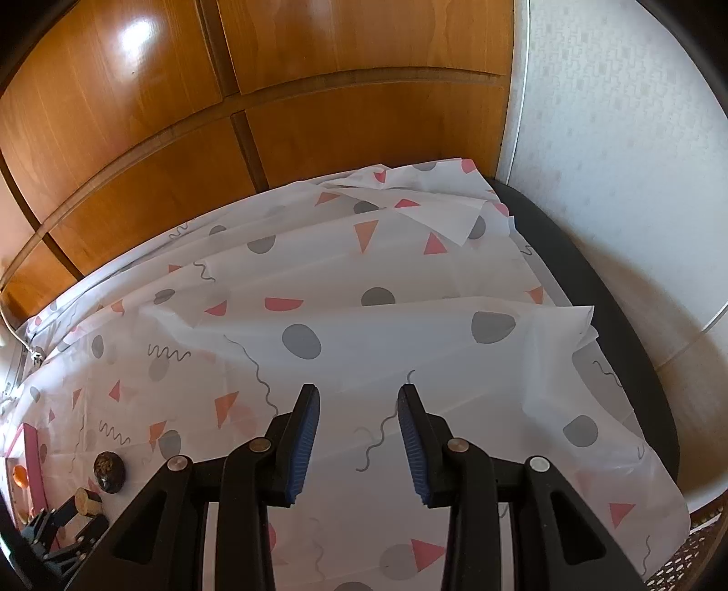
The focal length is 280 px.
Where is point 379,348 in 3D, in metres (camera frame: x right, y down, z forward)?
(0.015, 0.023, 0.197)

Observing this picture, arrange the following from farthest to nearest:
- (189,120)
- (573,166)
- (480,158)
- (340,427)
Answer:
(480,158)
(573,166)
(189,120)
(340,427)

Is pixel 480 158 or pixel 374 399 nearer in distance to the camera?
pixel 374 399

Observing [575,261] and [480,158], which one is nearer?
[575,261]

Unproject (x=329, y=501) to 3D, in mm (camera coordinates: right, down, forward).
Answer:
(-21, 130, 166)

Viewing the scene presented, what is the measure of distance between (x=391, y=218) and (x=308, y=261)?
96 mm

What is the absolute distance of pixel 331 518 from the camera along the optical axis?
6.24 inches

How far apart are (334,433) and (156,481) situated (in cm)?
15.1

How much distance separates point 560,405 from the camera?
0.500 ft

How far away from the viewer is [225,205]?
13.47 inches

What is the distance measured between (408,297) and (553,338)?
0.135 m

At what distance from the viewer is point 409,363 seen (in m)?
0.196

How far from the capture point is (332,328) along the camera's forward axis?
0.650 feet

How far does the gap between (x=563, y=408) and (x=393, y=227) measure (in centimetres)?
22.7

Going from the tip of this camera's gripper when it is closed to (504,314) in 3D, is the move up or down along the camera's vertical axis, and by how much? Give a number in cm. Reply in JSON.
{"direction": "up", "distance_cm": 3.8}

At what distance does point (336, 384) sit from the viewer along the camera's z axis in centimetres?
21.2

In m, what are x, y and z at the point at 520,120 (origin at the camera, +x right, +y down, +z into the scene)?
(0.257, -0.312, 0.307)

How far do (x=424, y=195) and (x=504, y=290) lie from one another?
0.452 feet

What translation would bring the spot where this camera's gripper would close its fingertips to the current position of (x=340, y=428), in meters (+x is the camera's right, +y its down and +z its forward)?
(-0.015, 0.046, 0.067)

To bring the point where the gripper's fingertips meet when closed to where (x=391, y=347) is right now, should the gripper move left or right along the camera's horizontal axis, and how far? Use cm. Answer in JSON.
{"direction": "right", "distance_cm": 2.2}

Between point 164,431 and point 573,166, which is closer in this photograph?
point 164,431

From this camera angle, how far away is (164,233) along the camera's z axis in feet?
1.069

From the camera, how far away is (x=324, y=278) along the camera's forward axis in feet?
0.888

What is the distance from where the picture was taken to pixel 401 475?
17.2 centimetres

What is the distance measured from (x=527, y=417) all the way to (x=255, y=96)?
0.425m

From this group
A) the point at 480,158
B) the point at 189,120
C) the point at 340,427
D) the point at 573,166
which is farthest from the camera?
the point at 480,158

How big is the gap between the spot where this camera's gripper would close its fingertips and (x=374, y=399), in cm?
8.0
